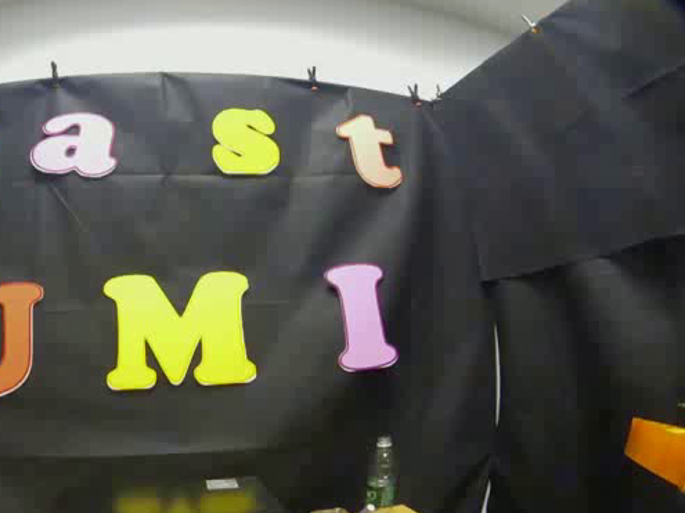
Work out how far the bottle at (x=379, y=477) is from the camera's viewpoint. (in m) 0.707 m
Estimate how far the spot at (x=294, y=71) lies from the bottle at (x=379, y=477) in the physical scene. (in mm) 1300 mm
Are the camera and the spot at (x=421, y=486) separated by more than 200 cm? no
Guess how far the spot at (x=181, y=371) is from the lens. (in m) 0.828 m
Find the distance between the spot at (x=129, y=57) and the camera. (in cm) 113.5 cm
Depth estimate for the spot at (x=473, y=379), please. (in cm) 107.2 cm
